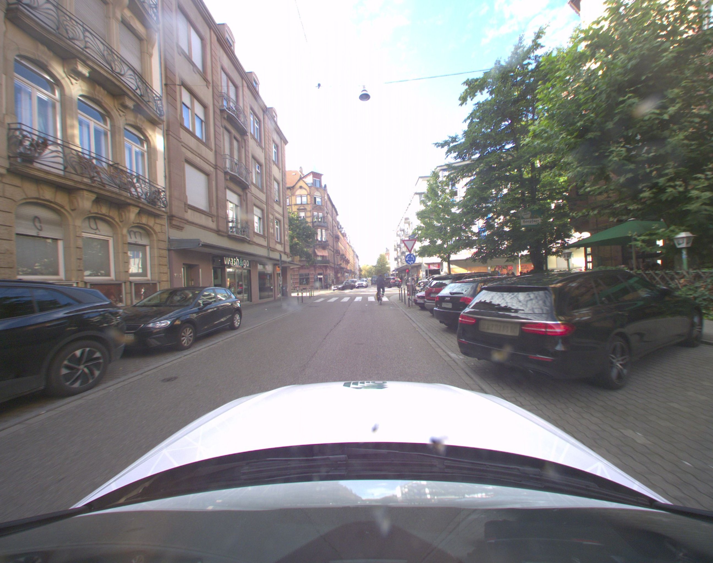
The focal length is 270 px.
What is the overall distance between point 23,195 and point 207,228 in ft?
23.2

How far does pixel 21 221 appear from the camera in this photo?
6.48 m

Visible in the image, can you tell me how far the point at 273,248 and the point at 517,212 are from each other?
17434 millimetres

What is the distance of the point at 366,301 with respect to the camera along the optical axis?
18.2 meters

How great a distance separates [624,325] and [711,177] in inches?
202

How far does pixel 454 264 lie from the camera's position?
39.3m

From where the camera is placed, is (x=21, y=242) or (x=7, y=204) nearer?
(x=7, y=204)

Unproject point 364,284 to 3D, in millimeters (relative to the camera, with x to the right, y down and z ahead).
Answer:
(547, 772, 48213)

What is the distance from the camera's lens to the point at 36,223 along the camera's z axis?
22.2 ft

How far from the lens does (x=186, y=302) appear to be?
25.8 ft

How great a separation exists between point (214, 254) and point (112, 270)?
5.32 m

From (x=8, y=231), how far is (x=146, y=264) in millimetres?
4145

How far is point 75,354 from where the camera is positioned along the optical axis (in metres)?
3.78

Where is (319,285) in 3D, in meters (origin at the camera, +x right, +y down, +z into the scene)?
(-7.60, 1.02, 47.82)

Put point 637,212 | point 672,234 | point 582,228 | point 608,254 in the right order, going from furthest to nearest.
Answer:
point 582,228
point 608,254
point 637,212
point 672,234

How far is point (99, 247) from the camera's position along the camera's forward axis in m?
8.48

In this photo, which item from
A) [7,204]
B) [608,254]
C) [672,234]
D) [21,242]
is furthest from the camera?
[608,254]

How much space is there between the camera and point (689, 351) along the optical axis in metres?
4.46

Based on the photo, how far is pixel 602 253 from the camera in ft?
44.5

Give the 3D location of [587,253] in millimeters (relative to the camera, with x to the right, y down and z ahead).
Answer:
(13120, -1521, 15452)

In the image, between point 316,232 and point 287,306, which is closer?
point 287,306

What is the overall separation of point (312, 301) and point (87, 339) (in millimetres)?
15677

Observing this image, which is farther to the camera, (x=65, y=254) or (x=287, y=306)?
(x=287, y=306)
